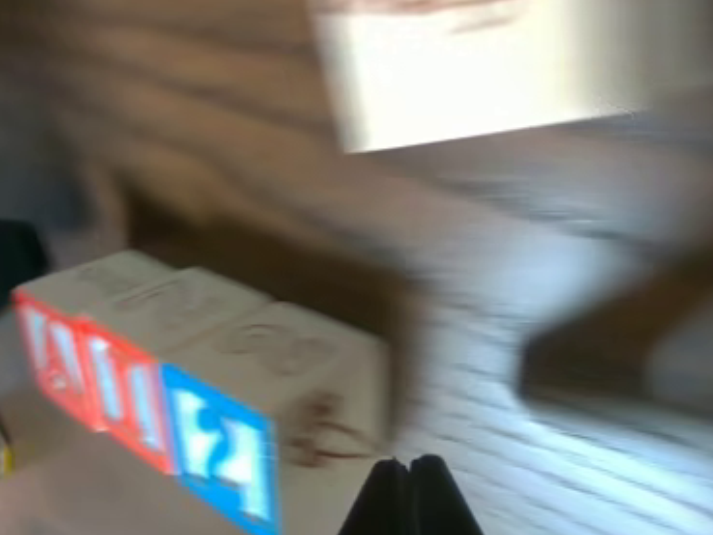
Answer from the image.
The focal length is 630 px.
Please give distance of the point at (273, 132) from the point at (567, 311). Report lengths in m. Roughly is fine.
0.06

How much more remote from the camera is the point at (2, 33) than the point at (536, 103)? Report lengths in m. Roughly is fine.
0.13

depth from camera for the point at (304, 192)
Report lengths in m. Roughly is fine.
0.12

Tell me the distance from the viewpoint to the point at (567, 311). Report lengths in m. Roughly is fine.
0.09

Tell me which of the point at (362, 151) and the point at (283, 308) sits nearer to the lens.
point at (362, 151)

